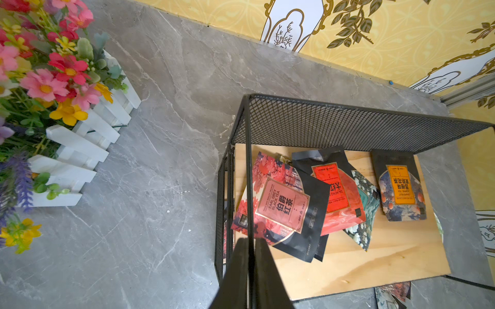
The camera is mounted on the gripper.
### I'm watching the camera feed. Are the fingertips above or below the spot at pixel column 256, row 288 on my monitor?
above

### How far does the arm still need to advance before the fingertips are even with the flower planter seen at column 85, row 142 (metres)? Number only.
0.166

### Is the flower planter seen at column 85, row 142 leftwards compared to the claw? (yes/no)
yes

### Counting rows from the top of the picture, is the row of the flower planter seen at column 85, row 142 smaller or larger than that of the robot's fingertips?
smaller

